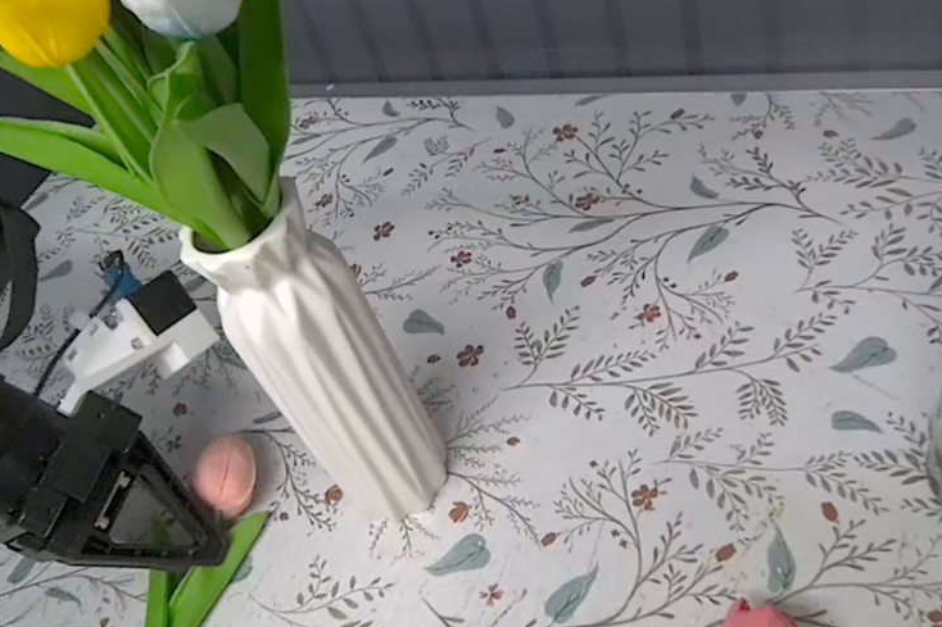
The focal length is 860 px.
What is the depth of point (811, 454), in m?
0.41
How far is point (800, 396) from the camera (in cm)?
43.6
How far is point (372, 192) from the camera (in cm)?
65.1
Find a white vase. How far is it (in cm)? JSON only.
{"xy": [297, 316], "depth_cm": 35.4}
